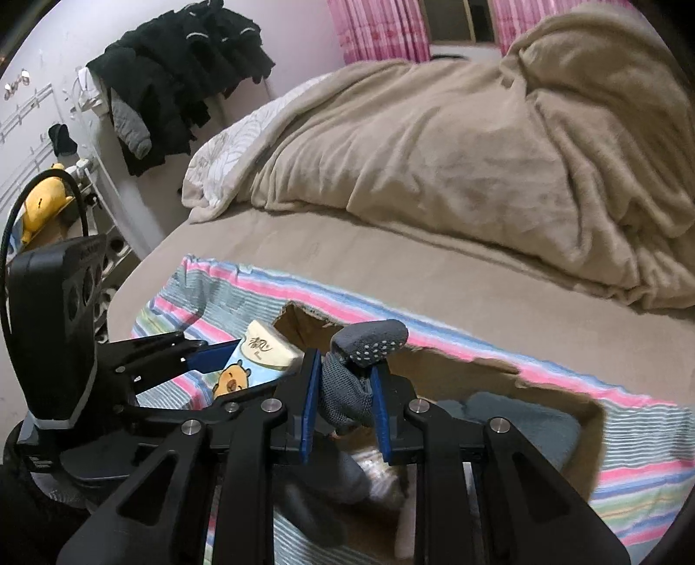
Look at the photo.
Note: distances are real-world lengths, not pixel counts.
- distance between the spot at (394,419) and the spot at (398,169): 31 cm
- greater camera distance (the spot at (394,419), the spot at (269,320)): The spot at (269,320)
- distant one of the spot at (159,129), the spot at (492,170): The spot at (159,129)
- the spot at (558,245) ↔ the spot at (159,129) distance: 135 cm
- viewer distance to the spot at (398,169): 32 cm
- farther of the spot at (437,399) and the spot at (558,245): The spot at (558,245)
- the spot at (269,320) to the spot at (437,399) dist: 20 cm
